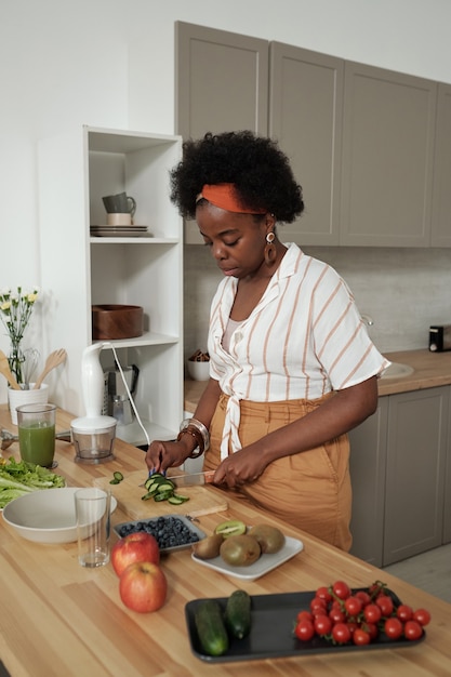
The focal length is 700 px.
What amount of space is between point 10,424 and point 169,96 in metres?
1.25

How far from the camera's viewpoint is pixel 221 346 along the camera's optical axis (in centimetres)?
179

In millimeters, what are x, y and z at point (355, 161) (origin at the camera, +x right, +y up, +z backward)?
(551, 751, -2975)

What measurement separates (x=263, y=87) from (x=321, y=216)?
580 mm

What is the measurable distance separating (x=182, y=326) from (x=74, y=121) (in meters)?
0.89

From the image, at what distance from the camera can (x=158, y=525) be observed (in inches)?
53.7

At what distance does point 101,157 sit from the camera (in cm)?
268

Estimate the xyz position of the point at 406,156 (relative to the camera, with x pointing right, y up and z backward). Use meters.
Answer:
(0.81, 0.82, -3.16)

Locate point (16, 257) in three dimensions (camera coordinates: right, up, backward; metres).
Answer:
(-0.77, 0.30, -2.57)

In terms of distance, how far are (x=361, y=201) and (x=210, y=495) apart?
72.5 inches

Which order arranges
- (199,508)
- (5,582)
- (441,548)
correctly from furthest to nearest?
(441,548)
(199,508)
(5,582)

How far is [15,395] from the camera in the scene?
7.55 feet

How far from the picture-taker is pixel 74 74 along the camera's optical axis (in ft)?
8.59

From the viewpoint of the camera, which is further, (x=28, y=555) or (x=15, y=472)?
(x=15, y=472)

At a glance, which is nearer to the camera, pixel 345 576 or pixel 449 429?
pixel 345 576

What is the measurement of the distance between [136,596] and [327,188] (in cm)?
215

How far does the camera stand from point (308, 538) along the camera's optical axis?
54.4 inches

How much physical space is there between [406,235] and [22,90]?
177cm

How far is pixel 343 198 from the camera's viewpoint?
296 cm

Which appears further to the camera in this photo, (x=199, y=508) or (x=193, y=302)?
(x=193, y=302)

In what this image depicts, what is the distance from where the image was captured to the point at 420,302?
3914 millimetres

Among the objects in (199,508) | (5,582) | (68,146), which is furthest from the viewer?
(68,146)

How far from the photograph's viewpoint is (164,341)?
2461 mm
